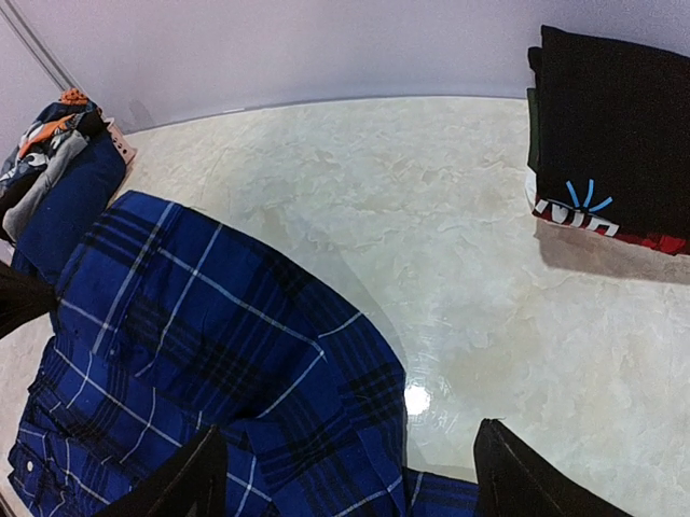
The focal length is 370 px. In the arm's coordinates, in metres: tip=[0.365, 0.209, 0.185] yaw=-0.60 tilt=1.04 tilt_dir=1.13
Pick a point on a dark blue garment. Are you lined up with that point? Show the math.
Dark blue garment: pixel (190, 327)
Spot straight below the gripper: (417, 458)
Gap right in the picture ≈ -0.137 m
Gap up in the picture ≈ 0.084 m
Picture right, in the arm's axes = (cos(yaw), sin(yaw)) = (cos(-0.60), sin(-0.60)) = (0.825, -0.565)
Picture up, in the arm's axes = (-sin(yaw), cos(yaw)) = (0.565, 0.825)
Move = gap right * picture right + gap up * picture up = -0.137 * (0.825, -0.565) + 0.084 * (0.565, 0.825) = (-0.066, 0.147) m
Goal = tip + move = (0.365, 0.209) + (-0.066, 0.147) = (0.299, 0.356) m
Length of the move = sqrt((-0.066)^2 + 0.147^2) = 0.161 m
Lined up (within 0.02 m)? 0.161 >= 0.02, so no
